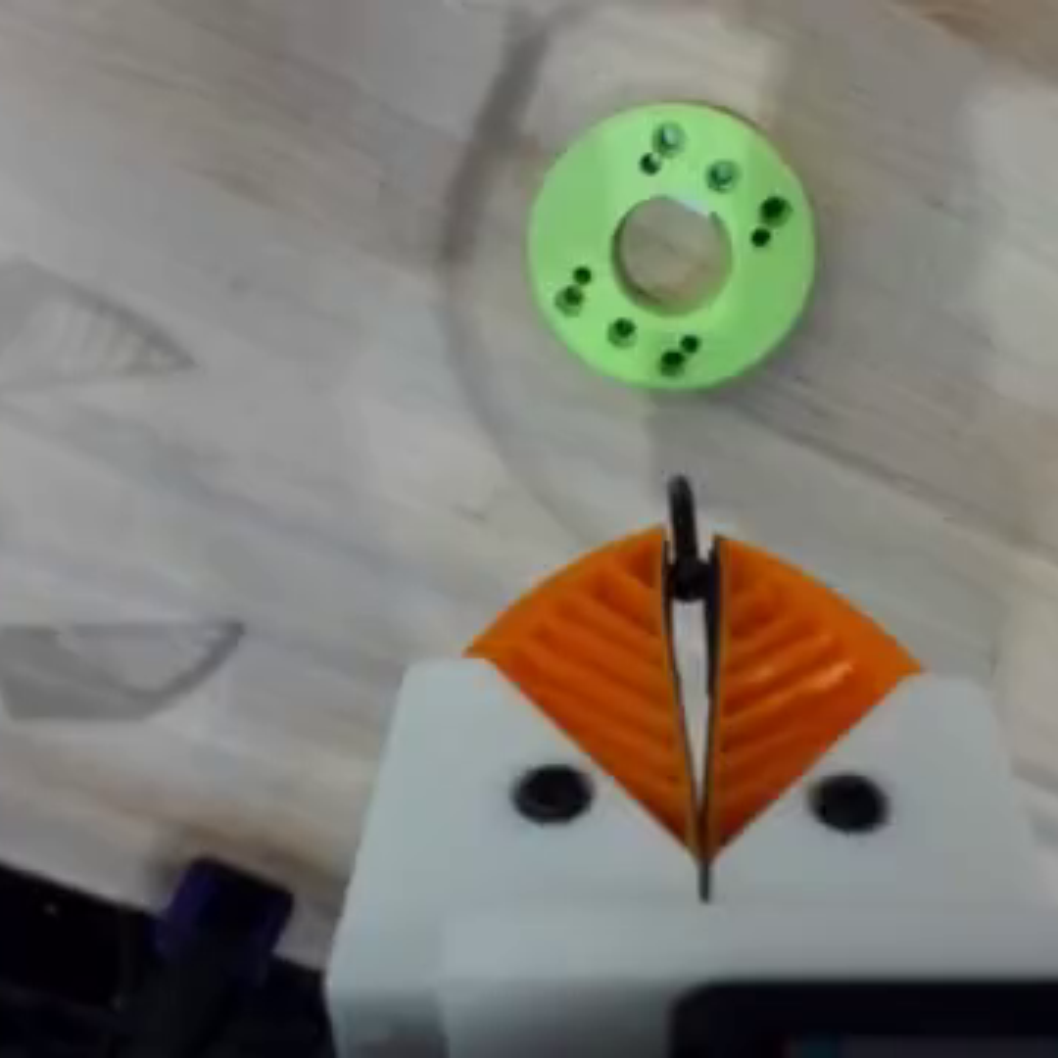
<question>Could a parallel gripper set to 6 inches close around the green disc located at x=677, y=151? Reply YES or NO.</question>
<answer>YES</answer>
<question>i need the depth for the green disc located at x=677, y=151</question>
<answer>322 millimetres, roughly.</answer>
